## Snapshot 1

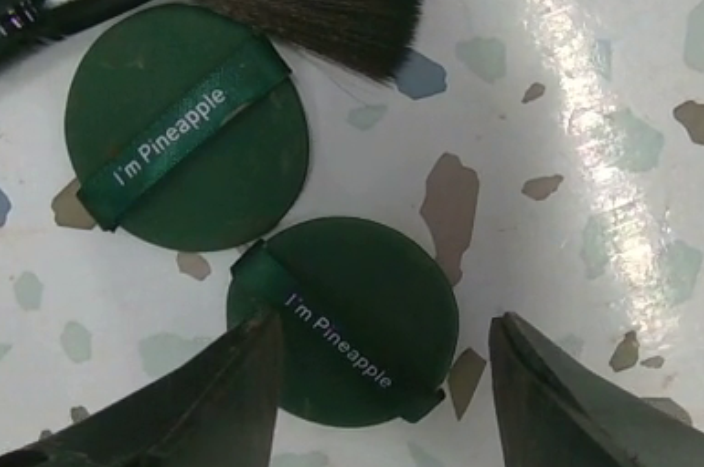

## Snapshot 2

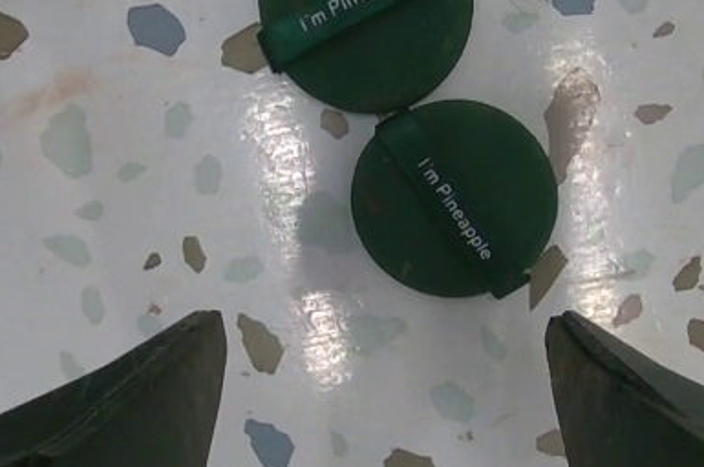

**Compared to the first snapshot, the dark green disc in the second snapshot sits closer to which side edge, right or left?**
Right

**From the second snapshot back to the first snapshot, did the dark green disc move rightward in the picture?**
No

